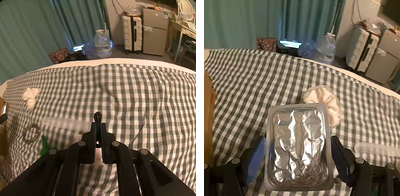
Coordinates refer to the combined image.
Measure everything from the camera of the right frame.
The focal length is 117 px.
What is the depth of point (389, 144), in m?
0.20
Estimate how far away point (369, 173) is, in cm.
5.7
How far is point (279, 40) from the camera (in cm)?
172.0
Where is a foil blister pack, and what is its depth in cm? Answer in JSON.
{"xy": [299, 146], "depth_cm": 10.4}
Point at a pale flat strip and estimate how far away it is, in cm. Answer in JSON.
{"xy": [377, 149], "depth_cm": 19.5}
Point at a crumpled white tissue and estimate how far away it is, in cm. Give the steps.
Position in the image: (326, 95)
Endpoints: (309, 87), (340, 117)
Apparent span = sqrt((340 - 309)^2 + (117 - 87)^2) = 43 px
True span ≈ 8.2 cm
Depth = focal length * true span / apparent span = 117 * 8.2 / 43 = 22.3 cm
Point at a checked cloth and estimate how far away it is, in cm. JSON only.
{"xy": [256, 84], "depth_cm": 26.4}
